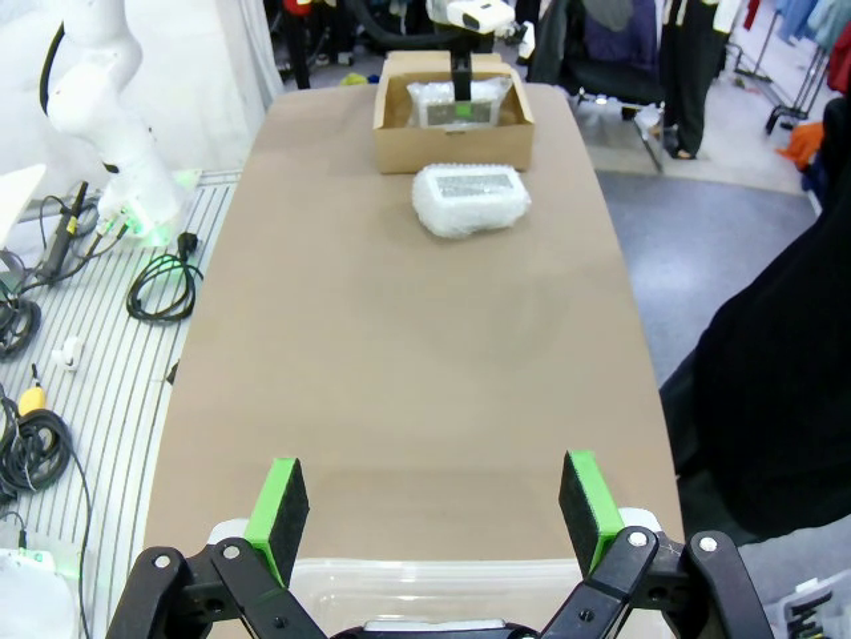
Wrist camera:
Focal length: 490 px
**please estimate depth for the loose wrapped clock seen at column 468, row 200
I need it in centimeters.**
Approximately 62.0 cm.

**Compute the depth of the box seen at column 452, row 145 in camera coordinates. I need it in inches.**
Approximately 27.6 in.

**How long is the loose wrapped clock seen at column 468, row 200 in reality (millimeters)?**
Approximately 160 mm.

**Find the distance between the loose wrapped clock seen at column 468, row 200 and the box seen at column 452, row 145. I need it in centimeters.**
Approximately 13.7 cm.

